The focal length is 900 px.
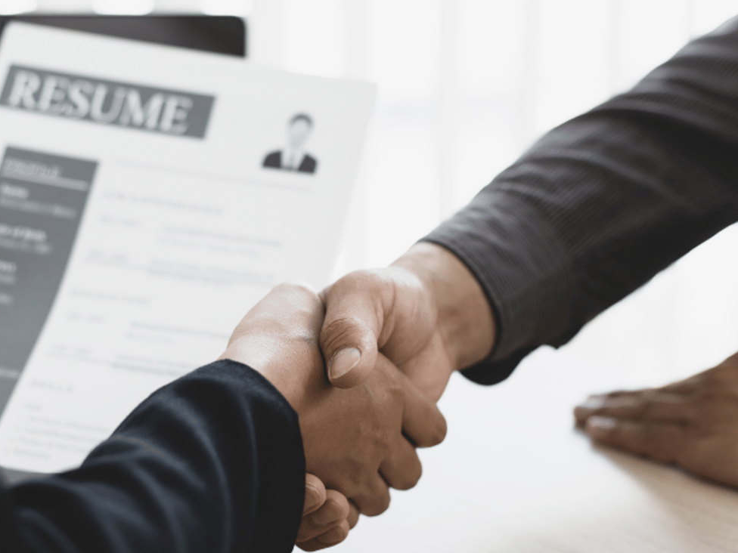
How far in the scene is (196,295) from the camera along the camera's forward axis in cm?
63

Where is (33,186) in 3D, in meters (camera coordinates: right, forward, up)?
(-0.25, 0.66, 0.07)

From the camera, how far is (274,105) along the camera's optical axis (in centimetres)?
68

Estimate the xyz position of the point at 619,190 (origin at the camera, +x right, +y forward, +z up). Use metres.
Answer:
(0.23, 0.83, 0.08)

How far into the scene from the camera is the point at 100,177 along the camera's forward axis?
0.66 metres

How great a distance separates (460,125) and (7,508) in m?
1.90

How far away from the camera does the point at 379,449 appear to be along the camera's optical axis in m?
0.62

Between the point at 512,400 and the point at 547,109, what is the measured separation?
1.46 meters

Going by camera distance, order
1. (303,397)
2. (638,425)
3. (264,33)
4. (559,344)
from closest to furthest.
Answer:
(303,397) < (638,425) < (559,344) < (264,33)

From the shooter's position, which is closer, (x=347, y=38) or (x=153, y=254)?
(x=153, y=254)

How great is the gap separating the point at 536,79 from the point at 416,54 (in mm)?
300

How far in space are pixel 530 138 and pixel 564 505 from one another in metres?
1.63

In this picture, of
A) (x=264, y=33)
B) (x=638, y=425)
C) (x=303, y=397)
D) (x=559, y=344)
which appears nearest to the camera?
(x=303, y=397)

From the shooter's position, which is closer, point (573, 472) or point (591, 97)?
point (573, 472)

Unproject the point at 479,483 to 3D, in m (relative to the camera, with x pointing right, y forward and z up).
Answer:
(0.08, 0.65, -0.15)

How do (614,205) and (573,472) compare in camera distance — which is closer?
(573,472)

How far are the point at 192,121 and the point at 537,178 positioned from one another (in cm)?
34

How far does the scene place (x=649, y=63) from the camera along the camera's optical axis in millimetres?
2179

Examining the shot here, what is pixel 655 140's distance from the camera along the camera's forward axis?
32.9 inches

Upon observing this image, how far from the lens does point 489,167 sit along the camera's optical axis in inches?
86.0

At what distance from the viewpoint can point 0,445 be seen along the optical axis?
58cm

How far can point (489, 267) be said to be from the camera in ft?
2.68

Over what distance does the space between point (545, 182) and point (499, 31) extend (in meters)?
1.34
